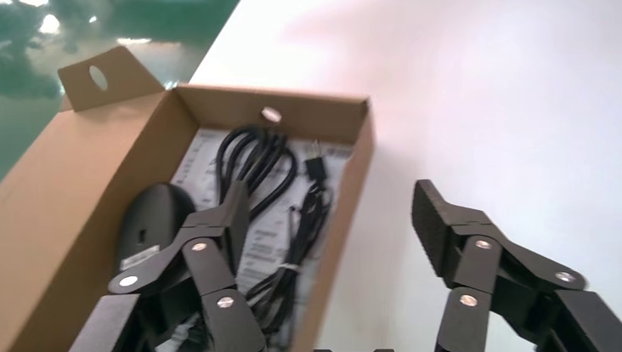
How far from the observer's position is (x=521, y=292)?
104 mm

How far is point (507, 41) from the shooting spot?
1.126ft

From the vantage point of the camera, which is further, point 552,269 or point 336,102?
point 336,102

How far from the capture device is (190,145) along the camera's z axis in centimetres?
36.2

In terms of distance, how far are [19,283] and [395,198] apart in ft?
0.942

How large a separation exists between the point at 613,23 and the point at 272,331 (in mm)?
384

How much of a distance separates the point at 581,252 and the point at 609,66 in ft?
0.563

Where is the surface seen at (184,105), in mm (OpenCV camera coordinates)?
(-121, -68, 351)

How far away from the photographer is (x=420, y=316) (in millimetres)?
231

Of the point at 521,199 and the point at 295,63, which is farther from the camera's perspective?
the point at 295,63

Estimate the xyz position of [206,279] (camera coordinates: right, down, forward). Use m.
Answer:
(-0.028, 0.028, 0.099)

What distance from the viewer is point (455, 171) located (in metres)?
0.282

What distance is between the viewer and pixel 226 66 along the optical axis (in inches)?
16.50

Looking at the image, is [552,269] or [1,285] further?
[1,285]

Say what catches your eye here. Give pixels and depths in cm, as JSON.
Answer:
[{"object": "box", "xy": [46, 225], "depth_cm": 29.7}, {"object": "mouse", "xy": [152, 217], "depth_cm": 27.5}]

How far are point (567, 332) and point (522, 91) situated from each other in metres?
0.269

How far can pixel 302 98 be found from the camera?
0.287m

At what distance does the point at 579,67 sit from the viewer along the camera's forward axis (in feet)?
1.014
